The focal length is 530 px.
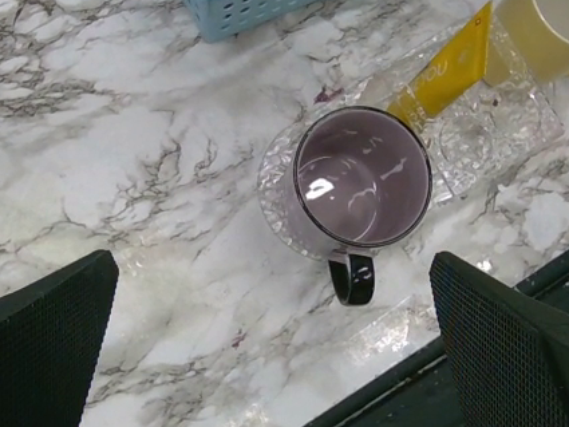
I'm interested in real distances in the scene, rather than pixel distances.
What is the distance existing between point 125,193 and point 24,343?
29.5 centimetres

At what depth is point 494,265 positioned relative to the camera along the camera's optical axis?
0.421 meters

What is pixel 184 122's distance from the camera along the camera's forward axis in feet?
1.321

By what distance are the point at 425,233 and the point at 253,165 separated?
0.146 meters

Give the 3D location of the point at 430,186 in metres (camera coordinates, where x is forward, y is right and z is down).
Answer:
(0.326, 0.091, -0.017)

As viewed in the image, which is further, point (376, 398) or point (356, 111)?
point (376, 398)

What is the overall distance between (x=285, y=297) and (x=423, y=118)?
16.2 centimetres

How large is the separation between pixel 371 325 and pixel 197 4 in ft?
0.869

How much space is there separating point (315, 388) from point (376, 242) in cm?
13.3

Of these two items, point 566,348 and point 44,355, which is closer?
point 566,348

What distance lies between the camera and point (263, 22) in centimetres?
42.5

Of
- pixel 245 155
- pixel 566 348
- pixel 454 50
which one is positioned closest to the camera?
pixel 566 348

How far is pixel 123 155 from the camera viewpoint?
391 mm

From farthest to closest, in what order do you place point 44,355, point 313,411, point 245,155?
point 245,155 > point 313,411 > point 44,355

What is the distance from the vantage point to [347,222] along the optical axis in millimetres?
396

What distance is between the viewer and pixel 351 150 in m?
0.387

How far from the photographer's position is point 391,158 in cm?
36.2

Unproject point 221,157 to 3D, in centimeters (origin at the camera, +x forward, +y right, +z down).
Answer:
(40.2, -4.8, -4.3)

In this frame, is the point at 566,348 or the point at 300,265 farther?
the point at 300,265

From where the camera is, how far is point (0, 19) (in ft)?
1.296

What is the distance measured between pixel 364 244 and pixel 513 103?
0.151m

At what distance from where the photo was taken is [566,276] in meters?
0.431

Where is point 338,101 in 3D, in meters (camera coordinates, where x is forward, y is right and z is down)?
(0.425, 0.044, -0.092)
